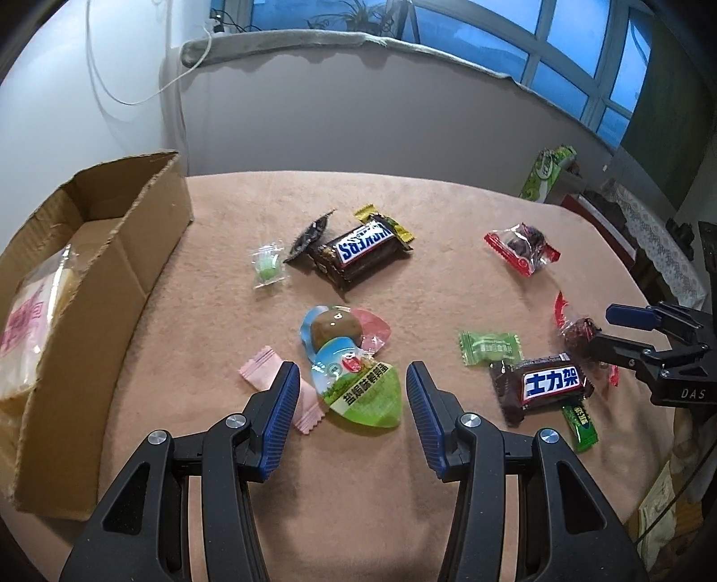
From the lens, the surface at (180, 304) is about fifteen centimetres away.
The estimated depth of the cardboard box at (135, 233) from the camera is twelve centimetres.
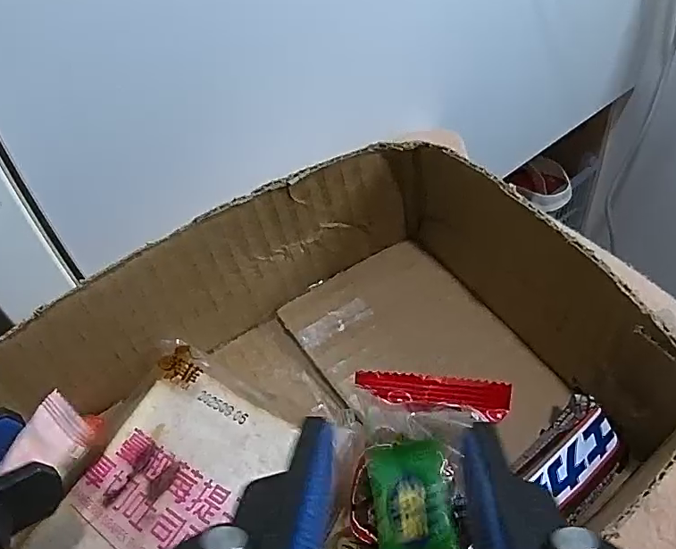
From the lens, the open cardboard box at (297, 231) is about twenty-four centimetres away.
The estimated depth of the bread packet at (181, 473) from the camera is seventeen centimetres.
